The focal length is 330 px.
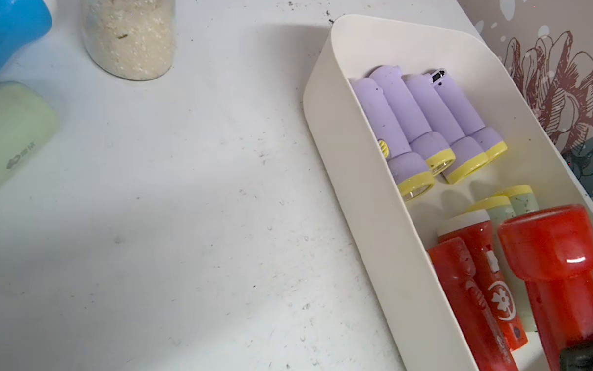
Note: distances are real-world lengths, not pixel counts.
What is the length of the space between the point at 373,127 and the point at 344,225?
0.093 m

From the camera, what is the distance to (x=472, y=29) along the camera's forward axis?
23.44 inches

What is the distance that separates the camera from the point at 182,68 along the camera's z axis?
292mm

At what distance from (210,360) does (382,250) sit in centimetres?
13.8

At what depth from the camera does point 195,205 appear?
24.3 centimetres

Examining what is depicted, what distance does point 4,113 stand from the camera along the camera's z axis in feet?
0.607

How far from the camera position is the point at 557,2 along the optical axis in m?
0.554

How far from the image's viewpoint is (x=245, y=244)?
24.5 cm

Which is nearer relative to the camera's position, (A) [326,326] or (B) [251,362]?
(B) [251,362]

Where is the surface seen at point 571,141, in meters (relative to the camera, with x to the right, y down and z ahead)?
(0.496, -0.074, 0.578)

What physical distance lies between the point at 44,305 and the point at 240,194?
0.441 feet

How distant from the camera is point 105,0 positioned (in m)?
0.216

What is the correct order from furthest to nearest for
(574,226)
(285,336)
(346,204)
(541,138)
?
(541,138) > (346,204) > (285,336) > (574,226)

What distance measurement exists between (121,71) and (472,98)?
0.385 meters

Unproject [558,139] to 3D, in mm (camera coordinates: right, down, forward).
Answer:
(485, -78, 594)

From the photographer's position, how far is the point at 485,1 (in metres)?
0.647

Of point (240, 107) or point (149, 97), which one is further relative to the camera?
point (240, 107)

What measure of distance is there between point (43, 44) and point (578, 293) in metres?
0.378

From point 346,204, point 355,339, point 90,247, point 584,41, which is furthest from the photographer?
point 584,41

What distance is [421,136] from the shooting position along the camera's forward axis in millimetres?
328

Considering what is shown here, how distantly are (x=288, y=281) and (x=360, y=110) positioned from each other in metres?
0.130

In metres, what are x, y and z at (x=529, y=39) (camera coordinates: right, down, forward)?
(0.427, -0.247, 0.598)

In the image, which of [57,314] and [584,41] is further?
[584,41]
